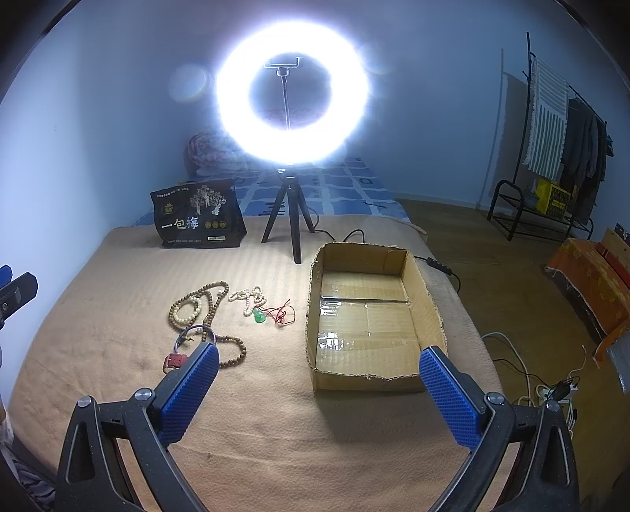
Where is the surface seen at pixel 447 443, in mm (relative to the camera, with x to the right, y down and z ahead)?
(161, 210, 212)

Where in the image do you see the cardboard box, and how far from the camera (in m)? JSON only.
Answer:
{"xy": [427, 303], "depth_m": 0.334}

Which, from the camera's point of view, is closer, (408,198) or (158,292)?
(158,292)

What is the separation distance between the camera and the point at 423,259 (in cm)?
52.5

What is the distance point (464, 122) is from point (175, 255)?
2040mm

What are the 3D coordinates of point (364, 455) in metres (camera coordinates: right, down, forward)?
(0.055, 0.206, 0.214)

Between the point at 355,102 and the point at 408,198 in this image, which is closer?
the point at 355,102

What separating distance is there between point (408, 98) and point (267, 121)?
1.51m

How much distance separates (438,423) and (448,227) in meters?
1.48

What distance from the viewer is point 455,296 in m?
0.43

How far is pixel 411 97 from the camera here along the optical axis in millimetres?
1290

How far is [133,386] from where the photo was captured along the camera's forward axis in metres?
0.25

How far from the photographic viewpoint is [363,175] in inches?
44.85

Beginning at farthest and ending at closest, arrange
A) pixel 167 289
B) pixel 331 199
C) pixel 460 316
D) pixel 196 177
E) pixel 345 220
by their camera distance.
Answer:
pixel 196 177
pixel 331 199
pixel 345 220
pixel 167 289
pixel 460 316

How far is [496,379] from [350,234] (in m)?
0.46

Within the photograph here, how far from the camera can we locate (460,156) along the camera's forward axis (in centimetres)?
152.6

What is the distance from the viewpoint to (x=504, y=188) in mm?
1482

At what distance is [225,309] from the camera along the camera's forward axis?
393 mm
